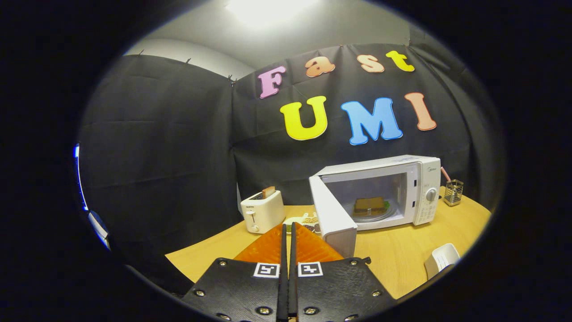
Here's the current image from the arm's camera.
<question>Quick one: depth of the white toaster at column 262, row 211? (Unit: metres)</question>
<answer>~0.52 metres.</answer>
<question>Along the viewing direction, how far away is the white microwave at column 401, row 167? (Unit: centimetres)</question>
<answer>~32 centimetres.</answer>
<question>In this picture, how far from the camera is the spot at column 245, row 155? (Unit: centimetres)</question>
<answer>~107 centimetres.</answer>
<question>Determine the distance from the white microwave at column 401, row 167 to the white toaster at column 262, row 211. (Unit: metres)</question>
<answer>~0.50 metres.</answer>
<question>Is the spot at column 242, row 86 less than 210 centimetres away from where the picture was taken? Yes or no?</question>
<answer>Yes.</answer>
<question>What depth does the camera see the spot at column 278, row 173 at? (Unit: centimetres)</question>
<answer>~99 centimetres.</answer>
